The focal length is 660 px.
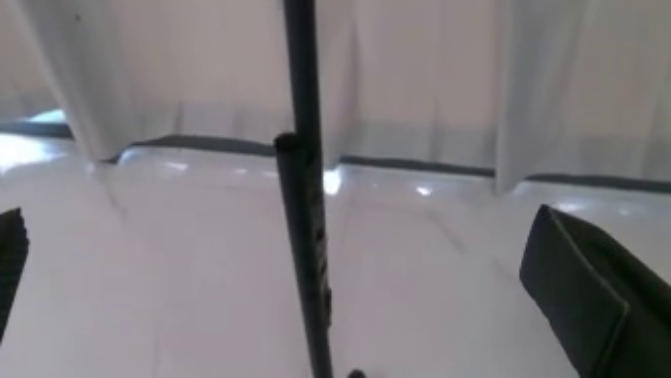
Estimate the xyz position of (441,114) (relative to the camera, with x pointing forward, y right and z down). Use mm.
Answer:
(1459, 213, -153)

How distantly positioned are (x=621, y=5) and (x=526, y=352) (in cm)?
62.5

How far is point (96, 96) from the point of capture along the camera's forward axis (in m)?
1.492

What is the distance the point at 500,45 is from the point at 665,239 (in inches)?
19.70

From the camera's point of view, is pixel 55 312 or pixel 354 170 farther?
pixel 354 170

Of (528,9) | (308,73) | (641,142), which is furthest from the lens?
(641,142)

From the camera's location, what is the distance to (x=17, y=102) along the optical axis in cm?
166.6

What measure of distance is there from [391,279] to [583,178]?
0.465 meters

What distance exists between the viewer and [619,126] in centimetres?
141.5

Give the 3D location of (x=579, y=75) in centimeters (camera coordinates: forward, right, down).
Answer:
(135.8, 44.9, -20.9)

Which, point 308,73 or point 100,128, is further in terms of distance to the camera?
point 100,128

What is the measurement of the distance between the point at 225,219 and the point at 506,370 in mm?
655

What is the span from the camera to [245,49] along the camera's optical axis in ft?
4.583

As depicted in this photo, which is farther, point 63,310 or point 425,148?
point 425,148

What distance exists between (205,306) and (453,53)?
0.693 metres

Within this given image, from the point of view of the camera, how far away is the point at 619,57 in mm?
1323

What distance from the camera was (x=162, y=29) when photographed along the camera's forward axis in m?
1.413

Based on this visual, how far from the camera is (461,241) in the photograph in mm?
1395

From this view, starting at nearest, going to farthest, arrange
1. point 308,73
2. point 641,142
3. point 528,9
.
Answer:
point 308,73 < point 528,9 < point 641,142

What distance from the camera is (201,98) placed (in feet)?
5.100

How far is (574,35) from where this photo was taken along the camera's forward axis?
130.0 cm

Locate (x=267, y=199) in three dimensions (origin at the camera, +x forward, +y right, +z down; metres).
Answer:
(1.483, -0.157, 0.024)

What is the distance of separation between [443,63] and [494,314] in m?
0.496
